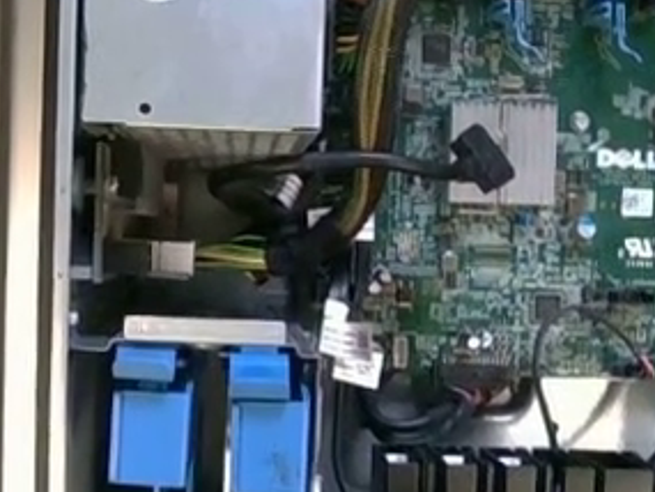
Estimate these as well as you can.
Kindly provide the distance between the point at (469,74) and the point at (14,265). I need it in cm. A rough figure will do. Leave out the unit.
21
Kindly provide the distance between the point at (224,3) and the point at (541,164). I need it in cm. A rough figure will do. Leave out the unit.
19
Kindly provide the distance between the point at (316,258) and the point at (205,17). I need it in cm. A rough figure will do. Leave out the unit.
11
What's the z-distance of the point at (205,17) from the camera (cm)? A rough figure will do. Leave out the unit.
23
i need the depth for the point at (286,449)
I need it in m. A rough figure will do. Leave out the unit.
0.25
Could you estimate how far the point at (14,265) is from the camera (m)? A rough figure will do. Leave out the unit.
0.39
